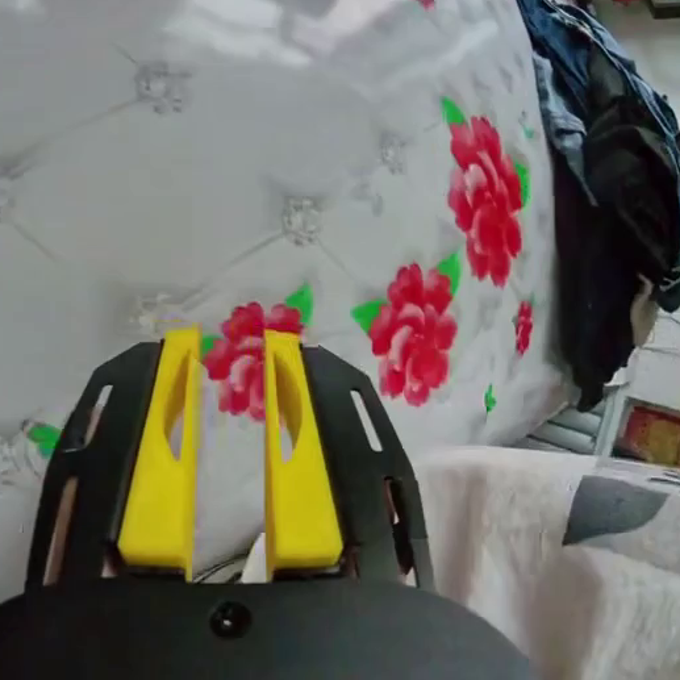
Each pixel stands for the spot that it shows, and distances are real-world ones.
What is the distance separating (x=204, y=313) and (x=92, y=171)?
10.0cm

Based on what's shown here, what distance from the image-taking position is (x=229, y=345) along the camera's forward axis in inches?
8.42

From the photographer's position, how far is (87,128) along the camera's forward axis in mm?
138

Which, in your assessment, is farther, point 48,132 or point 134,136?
point 134,136

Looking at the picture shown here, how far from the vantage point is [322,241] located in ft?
0.820

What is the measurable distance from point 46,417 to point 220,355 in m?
0.106

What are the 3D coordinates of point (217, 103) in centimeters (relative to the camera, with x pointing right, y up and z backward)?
(-6.5, 14.2, -18.4)

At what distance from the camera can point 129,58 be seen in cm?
14.4

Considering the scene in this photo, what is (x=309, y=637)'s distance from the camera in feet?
0.148

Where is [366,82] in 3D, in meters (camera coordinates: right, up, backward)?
(0.033, 0.205, -0.259)

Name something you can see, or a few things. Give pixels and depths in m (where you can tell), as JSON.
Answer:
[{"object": "quilted flowered cover", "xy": [37, 191], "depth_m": 0.128}, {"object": "pale patterned sheet", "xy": [656, 560]}]

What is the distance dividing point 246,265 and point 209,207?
0.135ft

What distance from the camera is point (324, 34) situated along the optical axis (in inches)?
8.95

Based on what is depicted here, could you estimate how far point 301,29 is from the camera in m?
0.215

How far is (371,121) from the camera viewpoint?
0.267m

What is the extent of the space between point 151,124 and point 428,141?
0.247m

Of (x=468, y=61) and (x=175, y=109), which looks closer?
(x=175, y=109)

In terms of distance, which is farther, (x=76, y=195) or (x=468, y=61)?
(x=468, y=61)
